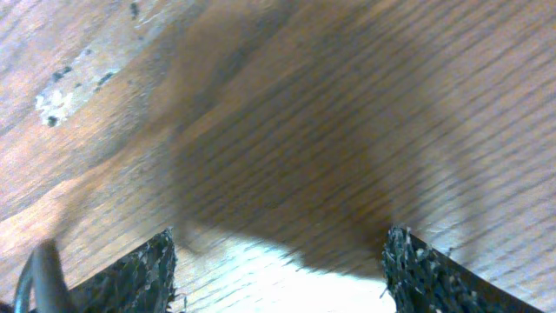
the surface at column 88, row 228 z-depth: 11.7 cm.
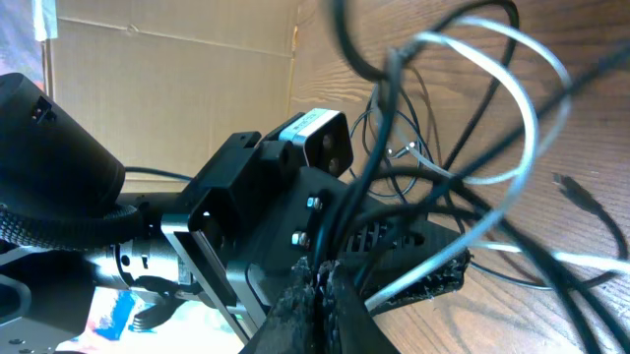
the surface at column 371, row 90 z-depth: 49.5 cm.
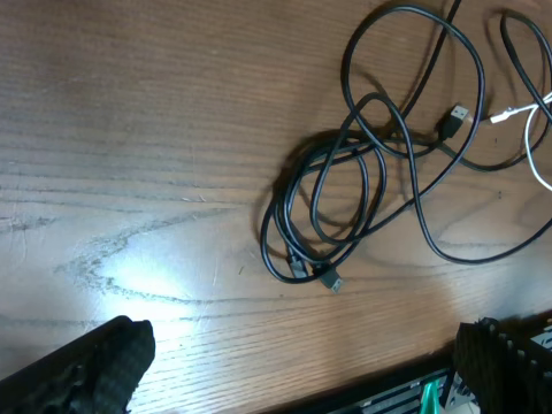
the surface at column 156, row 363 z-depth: 27.7 cm.
